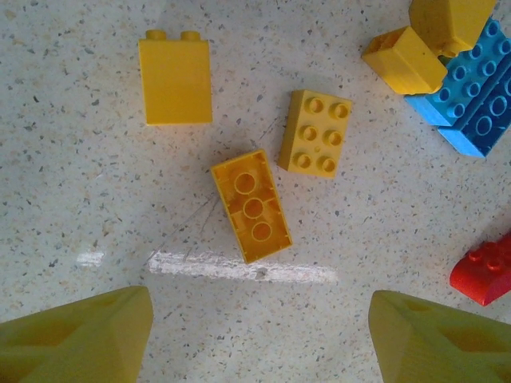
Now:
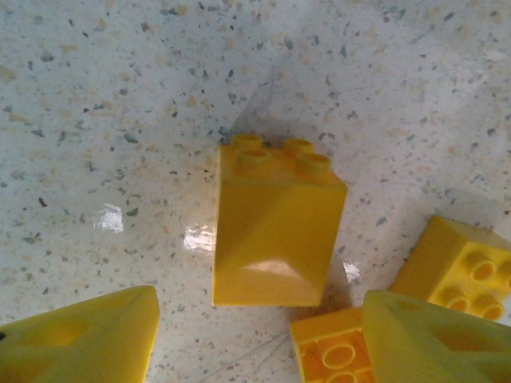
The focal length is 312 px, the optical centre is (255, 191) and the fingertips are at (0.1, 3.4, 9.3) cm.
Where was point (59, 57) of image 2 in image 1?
[41, 2]
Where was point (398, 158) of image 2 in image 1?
[257, 53]
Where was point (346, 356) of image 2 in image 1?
[250, 183]
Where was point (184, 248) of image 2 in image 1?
[133, 127]
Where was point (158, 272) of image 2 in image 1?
[118, 147]
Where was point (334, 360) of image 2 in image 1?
[243, 187]
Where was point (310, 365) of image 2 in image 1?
[228, 192]
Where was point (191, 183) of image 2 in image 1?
[130, 79]
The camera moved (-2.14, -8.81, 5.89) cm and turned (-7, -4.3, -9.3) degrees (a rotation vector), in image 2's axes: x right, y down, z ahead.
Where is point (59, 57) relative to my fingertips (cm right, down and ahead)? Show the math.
In image 1: (41, 2)
Lens distortion: small
Corrected for the turn = (41, 2) rotated by (7, 4.3, 9.3) degrees = (93, -77)
Parallax in y = -77 − 57 = -134 px
Pixels from centre = -77 − 191 = -268 px
Depth = (focal length × move down − pixels from centre × move ahead) ÷ parallax = (312 × (-8.81) − (-268) × 5.89) ÷ (-134) = (-2748.72 − (-1578.52)) ÷ (-134) = -1170.2 ÷ (-134) = 8.7 cm
Right of the camera = (x − centre x) × depth ÷ focal length = (59 − 255) × 8.7 ÷ 312 = -5.5 cm
Down from the camera = (y − centre y) × depth ÷ focal length = (57 − 191) × 8.7 ÷ 312 = -3.7 cm
From the fingertips = (right, down, depth) − fingertips = (-5.5, -3.7, 8.7) − (0.1, 3.4, 9.3) = (-5.6, -7.1, -0.6) cm
Between the fingers? no
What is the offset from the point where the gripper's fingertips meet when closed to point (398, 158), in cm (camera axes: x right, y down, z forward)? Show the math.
In image 1: (257, 53)
Lens distortion: small
Corrected for the turn = (257, 53) rotated by (7, 4.3, 9.3) degrees = (308, 8)
Parallax in y = 8 − 158 = -150 px
Pixels from centre = 8 − 191 = -183 px
Depth = (focal length × move down − pixels from centre × move ahead) ÷ parallax = (312 × (-8.81) − (-183) × 5.89) ÷ (-150) = (-2748.72 − (-1077.87)) ÷ (-150) = -1670.85 ÷ (-150) = 11.1 cm
Right of the camera = (x − centre x) × depth ÷ focal length = (398 − 255) × 11.1 ÷ 312 = 5.1 cm
Down from the camera = (y − centre y) × depth ÷ focal length = (158 − 191) × 11.1 ÷ 312 = -1.2 cm
From the fingertips = (right, down, depth) − fingertips = (5.1, -1.2, 11.1) − (0.1, 3.4, 9.3) = (5.0, -4.6, 1.8) cm
Between the fingers? no
